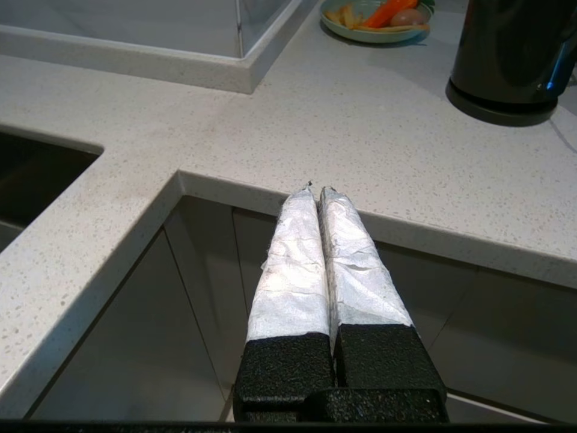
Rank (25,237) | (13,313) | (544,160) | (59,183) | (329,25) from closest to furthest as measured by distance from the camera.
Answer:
(13,313) < (25,237) < (544,160) < (59,183) < (329,25)

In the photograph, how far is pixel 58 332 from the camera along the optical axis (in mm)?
312

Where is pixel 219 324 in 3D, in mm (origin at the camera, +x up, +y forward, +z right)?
(-208, 750, -136)

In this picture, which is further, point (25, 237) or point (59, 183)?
point (59, 183)

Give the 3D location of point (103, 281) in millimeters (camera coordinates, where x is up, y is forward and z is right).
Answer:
(-60, 356, -172)

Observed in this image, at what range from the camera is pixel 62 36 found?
1.919 feet

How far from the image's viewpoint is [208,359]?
0.75 meters

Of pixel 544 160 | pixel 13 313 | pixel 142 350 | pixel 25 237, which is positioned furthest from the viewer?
pixel 142 350

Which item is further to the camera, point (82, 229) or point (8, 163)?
point (8, 163)

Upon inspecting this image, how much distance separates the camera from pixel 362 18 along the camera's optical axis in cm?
70.5

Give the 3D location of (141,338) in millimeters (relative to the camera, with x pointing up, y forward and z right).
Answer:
(-152, 481, -184)

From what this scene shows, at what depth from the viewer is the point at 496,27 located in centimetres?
45.3

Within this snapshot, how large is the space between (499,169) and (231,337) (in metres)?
0.56

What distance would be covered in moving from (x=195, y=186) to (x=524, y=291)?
384 mm

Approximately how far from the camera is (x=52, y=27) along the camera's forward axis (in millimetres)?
583

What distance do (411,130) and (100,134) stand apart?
1.277 ft

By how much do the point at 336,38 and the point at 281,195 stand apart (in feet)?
1.31

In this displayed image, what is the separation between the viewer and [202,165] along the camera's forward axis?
1.459 ft

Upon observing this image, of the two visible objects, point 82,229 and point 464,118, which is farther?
point 464,118

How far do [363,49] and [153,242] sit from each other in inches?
18.16

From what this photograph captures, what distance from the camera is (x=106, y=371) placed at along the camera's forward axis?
418mm

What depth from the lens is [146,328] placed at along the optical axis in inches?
19.30

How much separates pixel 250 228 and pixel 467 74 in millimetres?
340
